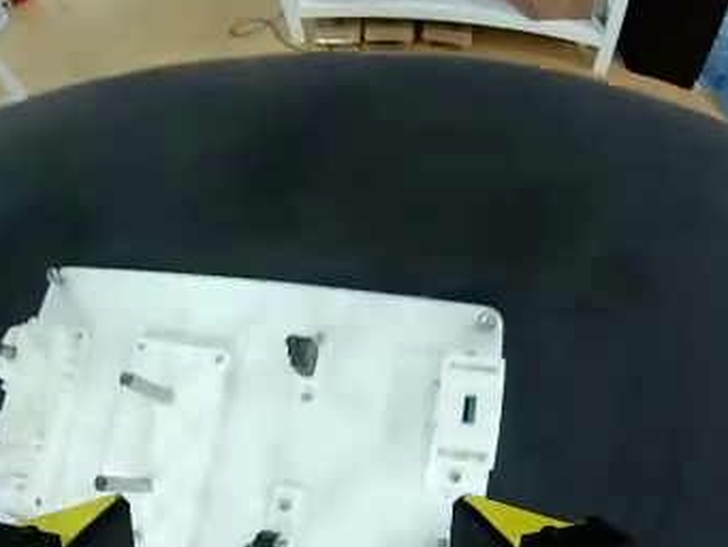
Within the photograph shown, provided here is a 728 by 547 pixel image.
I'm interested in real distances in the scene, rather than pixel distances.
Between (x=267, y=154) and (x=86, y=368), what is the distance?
0.183 meters

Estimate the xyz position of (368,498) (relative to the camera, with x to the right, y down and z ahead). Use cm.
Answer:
(0.4, 10.2, 18.8)

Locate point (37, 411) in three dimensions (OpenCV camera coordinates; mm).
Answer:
(-198, 77, 213)

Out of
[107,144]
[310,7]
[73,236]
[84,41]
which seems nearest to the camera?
[73,236]

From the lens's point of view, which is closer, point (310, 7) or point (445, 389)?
point (445, 389)

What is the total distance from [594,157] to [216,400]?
28.3 cm

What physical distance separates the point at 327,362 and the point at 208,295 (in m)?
0.081

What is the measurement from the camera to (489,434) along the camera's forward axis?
0.581 ft

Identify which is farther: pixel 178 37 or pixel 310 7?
pixel 178 37

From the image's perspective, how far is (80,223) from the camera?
294 mm

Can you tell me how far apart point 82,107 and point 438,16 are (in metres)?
1.296

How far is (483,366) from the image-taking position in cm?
19.3

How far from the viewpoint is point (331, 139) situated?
299 mm

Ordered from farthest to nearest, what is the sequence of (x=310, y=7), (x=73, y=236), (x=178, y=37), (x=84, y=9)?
(x=84, y=9) > (x=178, y=37) > (x=310, y=7) > (x=73, y=236)

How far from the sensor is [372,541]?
17.8 cm

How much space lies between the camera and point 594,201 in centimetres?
25.9

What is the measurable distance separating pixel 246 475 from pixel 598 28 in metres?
1.644

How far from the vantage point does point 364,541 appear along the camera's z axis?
0.586 ft

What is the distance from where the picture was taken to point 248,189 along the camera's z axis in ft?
0.941

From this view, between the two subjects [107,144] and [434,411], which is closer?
[434,411]

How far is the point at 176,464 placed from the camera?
0.199 m

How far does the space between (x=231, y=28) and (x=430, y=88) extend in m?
1.621

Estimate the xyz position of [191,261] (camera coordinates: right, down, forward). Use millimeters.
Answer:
(-105, -9, 265)
